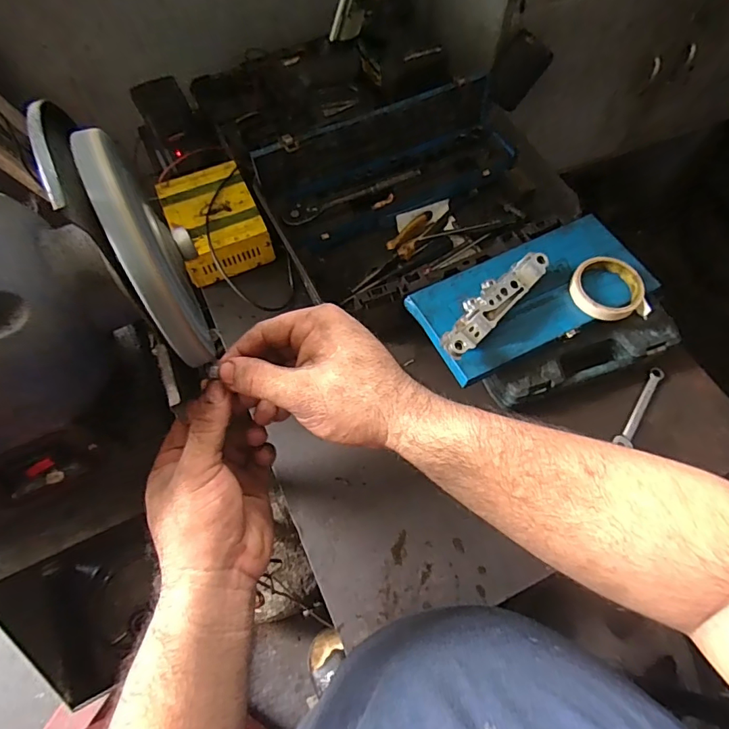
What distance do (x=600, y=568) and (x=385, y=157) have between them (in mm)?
723

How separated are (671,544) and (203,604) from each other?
0.838ft

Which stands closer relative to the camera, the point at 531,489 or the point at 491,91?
the point at 531,489

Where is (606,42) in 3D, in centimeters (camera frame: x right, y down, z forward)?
(49.1, -65.3, 94.6)

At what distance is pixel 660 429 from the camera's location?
0.65 meters

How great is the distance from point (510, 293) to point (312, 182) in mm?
391

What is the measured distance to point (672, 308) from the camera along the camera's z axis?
6.065ft

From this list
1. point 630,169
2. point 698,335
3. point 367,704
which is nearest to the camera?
point 367,704

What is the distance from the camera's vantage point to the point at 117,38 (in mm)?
899

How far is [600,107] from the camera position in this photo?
1.07 m

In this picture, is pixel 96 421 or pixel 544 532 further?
pixel 96 421

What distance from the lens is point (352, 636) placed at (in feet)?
1.77

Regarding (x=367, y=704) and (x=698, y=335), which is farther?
(x=698, y=335)

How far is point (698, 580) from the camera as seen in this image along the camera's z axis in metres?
0.25

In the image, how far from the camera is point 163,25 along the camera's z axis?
901mm

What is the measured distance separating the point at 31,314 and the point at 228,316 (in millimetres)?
535

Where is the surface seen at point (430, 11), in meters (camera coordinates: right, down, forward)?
(0.137, -0.733, 0.967)

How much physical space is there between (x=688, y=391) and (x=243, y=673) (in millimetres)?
684

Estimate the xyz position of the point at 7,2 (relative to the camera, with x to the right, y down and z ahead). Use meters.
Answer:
(-0.617, -0.627, 0.805)

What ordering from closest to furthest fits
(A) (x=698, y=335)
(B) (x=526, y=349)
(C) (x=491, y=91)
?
1. (B) (x=526, y=349)
2. (C) (x=491, y=91)
3. (A) (x=698, y=335)

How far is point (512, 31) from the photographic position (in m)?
0.80

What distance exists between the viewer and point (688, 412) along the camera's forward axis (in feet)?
2.15

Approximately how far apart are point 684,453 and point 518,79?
26.79 inches
